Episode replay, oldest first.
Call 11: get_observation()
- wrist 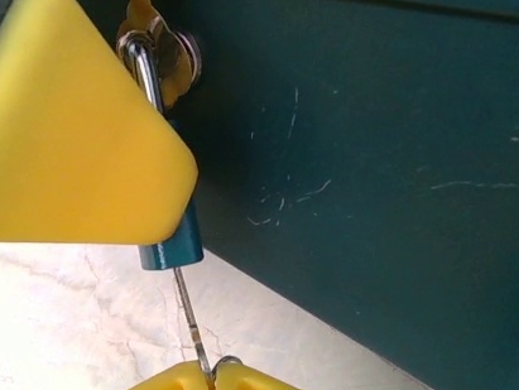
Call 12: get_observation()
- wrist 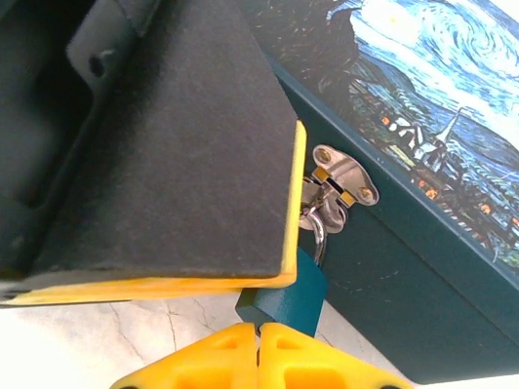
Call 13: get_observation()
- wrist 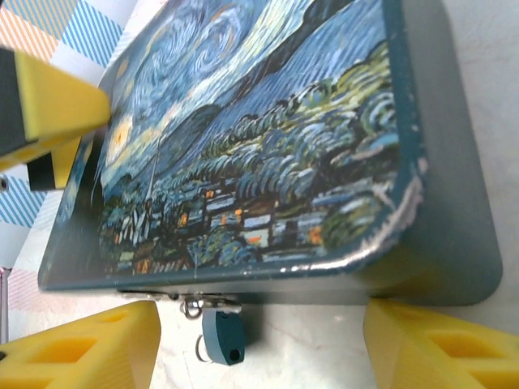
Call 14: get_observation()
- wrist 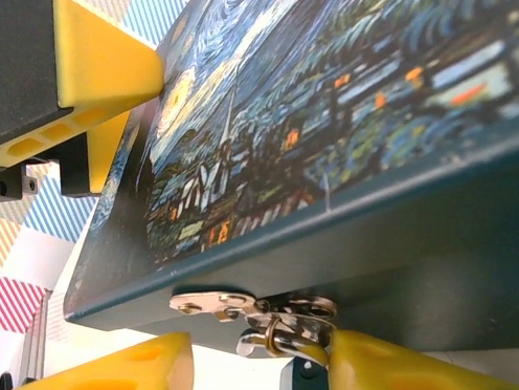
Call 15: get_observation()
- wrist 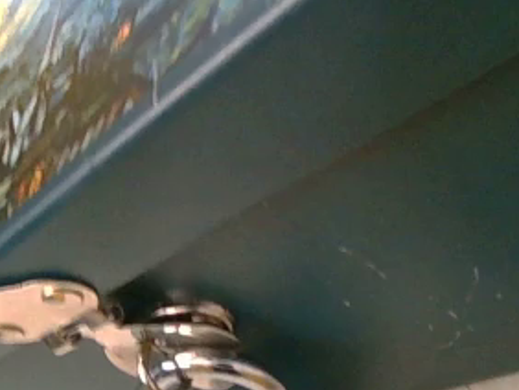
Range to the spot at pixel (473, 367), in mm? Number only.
107
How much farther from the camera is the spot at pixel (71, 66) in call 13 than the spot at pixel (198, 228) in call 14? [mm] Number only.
526
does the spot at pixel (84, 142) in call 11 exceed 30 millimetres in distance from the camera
Yes
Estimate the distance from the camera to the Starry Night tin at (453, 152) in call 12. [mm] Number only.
110
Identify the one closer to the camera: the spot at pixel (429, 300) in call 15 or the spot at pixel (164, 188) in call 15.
spot at pixel (164, 188) in call 15
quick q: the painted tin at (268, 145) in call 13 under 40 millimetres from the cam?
No
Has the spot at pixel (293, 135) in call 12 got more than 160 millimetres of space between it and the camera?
No
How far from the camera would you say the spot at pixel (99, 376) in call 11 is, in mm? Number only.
164
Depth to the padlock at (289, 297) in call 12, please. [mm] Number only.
98
